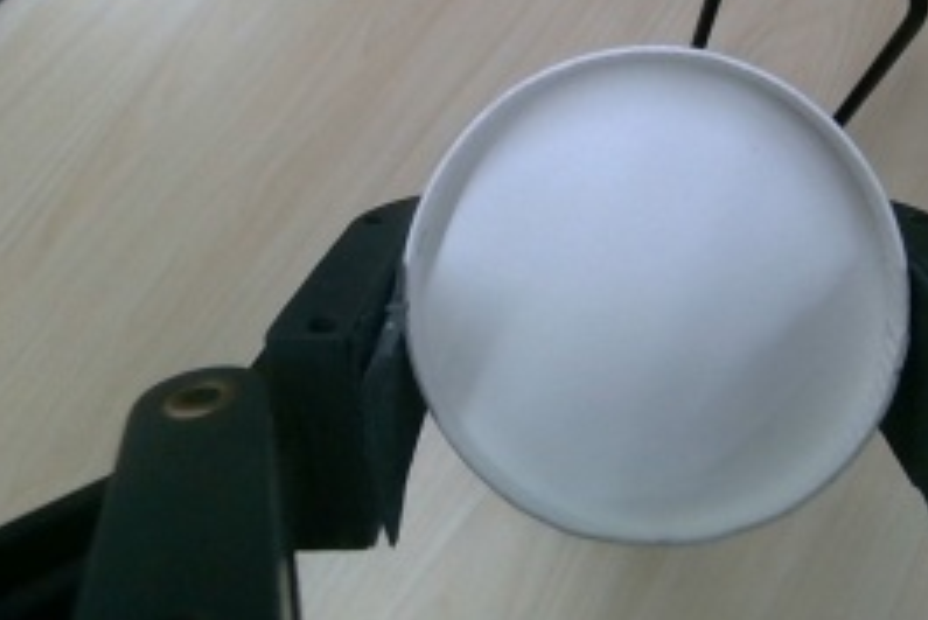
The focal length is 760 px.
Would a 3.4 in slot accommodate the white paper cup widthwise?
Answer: yes
